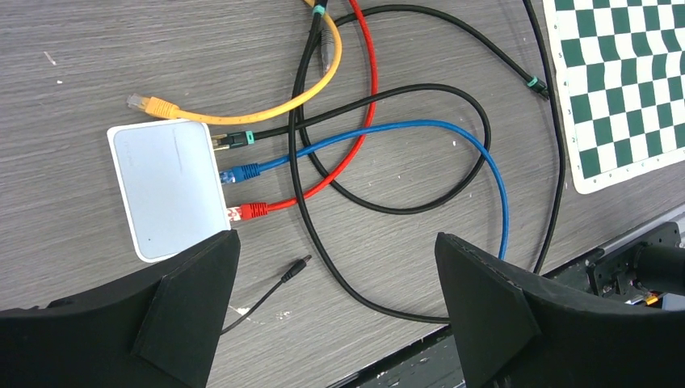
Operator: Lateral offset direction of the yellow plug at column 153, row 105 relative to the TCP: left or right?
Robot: left
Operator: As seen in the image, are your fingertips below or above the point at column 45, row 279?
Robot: above
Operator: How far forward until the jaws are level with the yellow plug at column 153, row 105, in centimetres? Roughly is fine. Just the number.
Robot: 14
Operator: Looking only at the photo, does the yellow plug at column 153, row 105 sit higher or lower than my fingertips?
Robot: higher
